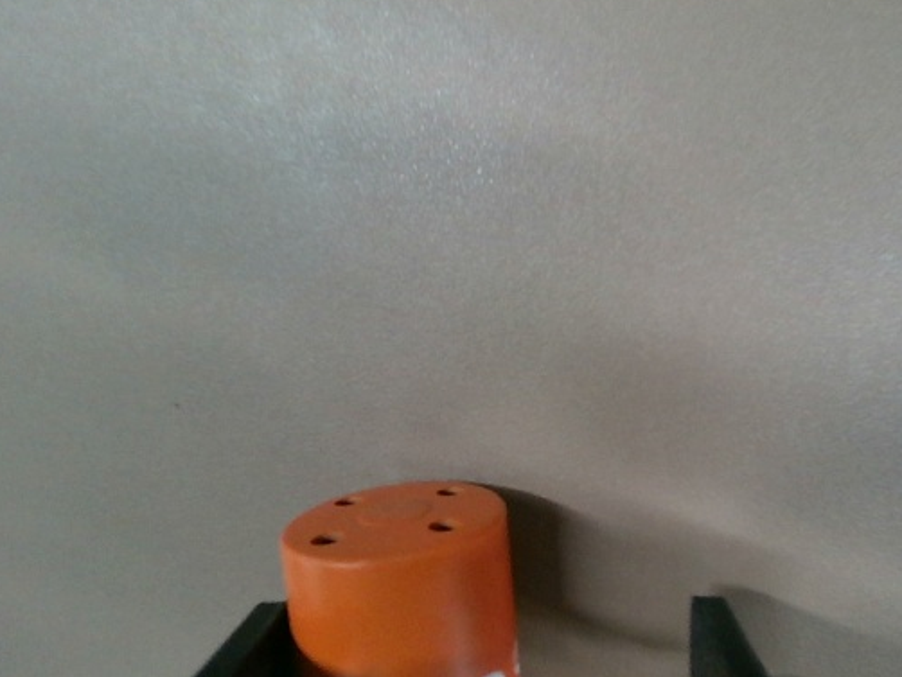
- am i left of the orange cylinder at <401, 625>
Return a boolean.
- False
